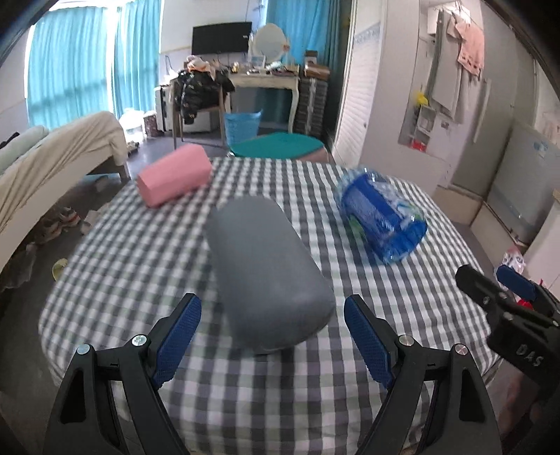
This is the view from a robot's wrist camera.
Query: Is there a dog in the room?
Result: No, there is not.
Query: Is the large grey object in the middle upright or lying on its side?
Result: Lying on its side
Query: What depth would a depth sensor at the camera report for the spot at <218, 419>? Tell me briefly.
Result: It's about 10.2cm away.
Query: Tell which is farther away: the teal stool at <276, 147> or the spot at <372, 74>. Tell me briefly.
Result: The spot at <372, 74>, by depth.
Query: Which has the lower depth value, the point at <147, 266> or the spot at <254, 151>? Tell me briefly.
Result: The point at <147, 266>, by the look of it.
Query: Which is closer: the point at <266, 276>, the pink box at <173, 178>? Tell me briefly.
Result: It looks like the point at <266, 276> is nearer.
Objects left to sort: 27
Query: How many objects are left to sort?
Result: There are 27 objects left to sort.
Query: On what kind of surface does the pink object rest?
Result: It rests on a striped cloth or rug.
